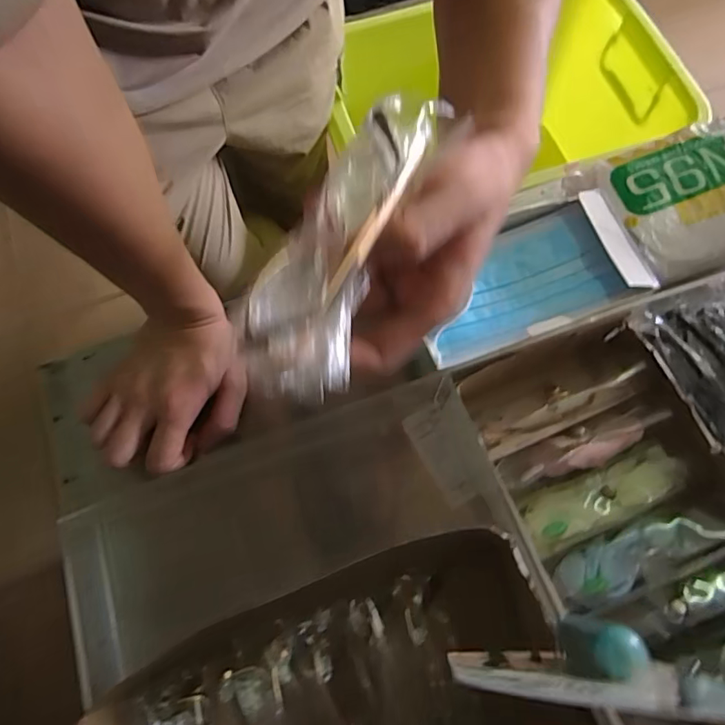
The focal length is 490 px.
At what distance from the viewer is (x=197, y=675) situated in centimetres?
33.4

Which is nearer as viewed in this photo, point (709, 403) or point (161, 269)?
point (161, 269)

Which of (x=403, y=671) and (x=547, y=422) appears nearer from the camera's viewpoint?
(x=403, y=671)

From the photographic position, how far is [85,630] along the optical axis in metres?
0.32

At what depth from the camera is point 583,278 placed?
1.287 ft

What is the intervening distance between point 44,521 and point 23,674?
36.7 cm

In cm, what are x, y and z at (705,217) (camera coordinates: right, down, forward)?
(28.0, -11.9, 40.3)

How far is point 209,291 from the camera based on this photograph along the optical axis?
0.40 metres

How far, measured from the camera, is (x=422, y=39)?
1706mm

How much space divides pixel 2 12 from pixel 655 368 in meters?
0.44

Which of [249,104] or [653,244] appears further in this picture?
[249,104]

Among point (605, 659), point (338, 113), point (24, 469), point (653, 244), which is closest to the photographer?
point (605, 659)

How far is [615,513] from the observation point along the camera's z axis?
37.4 centimetres

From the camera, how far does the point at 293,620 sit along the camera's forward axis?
333mm

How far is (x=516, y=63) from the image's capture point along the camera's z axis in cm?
30.1

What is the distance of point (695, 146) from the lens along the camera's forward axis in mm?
409

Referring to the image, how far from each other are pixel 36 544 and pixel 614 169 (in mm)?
1449

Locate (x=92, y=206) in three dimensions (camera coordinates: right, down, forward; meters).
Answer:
(-0.143, -0.083, 0.262)

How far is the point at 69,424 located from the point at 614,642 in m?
0.41

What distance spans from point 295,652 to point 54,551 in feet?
3.98

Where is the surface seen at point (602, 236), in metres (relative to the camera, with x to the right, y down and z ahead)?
(0.187, -0.098, 0.385)

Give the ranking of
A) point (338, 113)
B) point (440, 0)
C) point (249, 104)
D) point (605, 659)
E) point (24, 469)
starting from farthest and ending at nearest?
point (24, 469)
point (338, 113)
point (249, 104)
point (440, 0)
point (605, 659)

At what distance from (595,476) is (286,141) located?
1.783 feet
